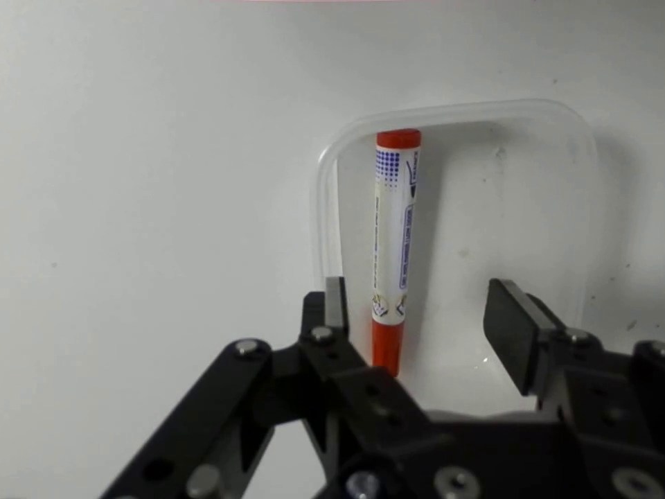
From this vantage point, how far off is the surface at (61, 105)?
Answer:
About 0.219 m.
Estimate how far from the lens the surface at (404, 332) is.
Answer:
About 0.272 m.
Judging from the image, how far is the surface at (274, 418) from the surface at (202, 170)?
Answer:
About 0.146 m.
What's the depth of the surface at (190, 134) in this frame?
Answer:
About 0.227 m.
